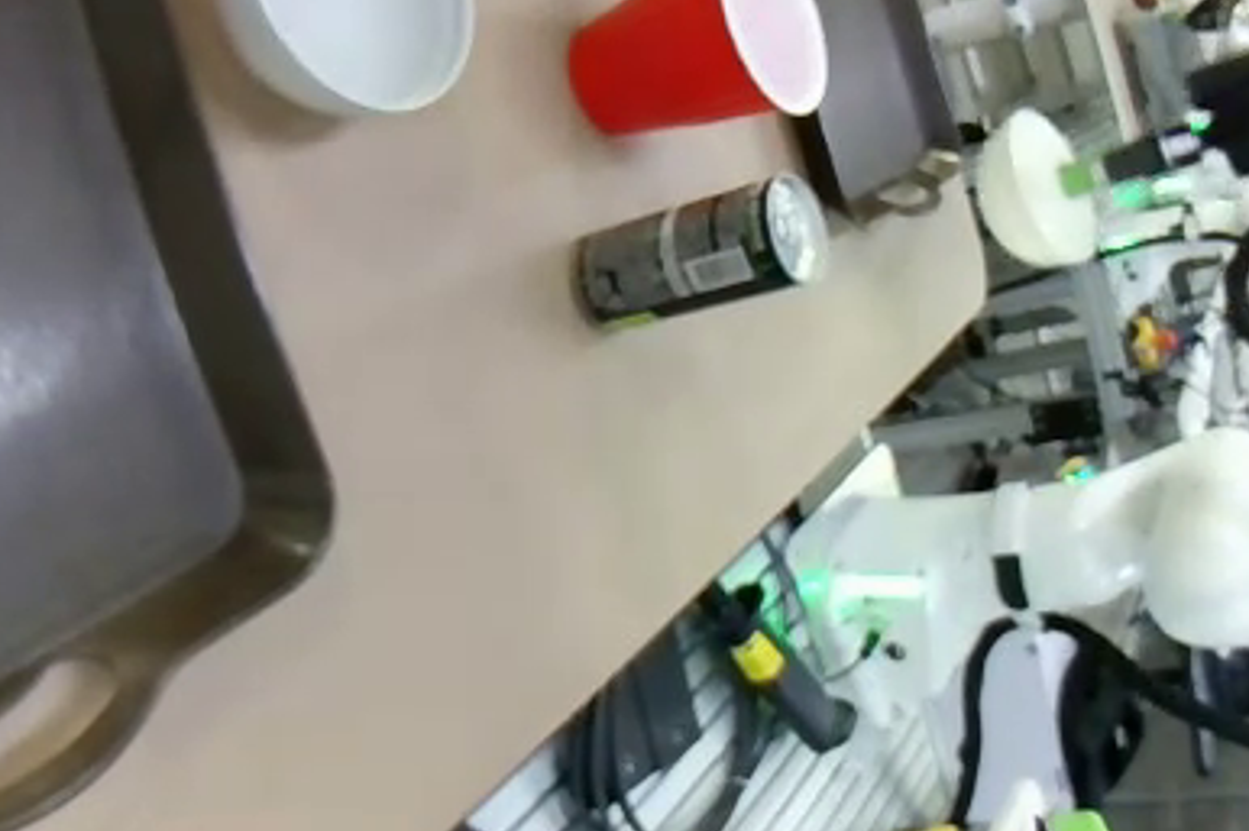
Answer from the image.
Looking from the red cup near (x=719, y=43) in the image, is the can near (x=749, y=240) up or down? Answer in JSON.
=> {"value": "down"}
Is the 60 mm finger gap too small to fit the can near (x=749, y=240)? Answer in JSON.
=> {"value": false}
